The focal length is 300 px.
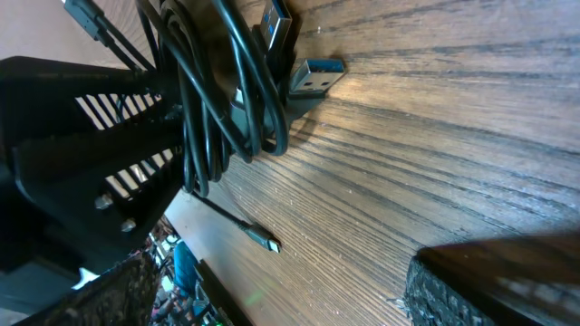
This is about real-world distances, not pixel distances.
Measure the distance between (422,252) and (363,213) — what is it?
2.3 centimetres

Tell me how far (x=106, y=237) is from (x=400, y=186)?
115mm

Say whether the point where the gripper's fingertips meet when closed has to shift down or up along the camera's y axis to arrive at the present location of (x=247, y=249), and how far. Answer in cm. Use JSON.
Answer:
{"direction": "down", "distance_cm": 4.1}

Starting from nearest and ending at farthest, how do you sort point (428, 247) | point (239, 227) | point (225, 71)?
1. point (428, 247)
2. point (225, 71)
3. point (239, 227)

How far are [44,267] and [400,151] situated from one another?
0.131 m

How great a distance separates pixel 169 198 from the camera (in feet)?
0.462

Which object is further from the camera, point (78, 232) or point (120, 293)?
point (78, 232)

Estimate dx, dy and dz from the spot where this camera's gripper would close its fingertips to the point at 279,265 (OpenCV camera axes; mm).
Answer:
(-5, 38, 111)

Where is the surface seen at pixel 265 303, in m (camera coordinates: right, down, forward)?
(-0.022, 0.141, 0.290)

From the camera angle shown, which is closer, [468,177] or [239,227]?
[468,177]

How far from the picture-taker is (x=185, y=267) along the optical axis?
1957mm

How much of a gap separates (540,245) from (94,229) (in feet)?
0.457

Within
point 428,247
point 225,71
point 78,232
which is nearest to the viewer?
point 428,247

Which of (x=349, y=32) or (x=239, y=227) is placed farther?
(x=239, y=227)

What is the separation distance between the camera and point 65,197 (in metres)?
0.097

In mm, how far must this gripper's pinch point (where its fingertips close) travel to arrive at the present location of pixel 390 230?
37

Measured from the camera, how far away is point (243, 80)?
90 millimetres

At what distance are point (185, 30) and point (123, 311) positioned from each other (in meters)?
0.100

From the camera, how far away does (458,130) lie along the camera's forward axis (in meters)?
0.067

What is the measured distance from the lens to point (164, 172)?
141mm

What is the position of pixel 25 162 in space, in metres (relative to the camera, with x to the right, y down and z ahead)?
(-0.080, 0.000, 0.089)

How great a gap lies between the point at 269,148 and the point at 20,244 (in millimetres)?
96

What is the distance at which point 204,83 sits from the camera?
0.108m

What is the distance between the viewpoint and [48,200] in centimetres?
9.3

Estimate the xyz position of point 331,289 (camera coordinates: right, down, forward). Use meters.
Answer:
(0.023, 0.068, 0.156)

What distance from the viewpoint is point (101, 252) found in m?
0.123

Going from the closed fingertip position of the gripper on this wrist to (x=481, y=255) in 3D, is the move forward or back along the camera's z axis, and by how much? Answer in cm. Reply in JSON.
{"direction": "back", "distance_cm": 2.0}
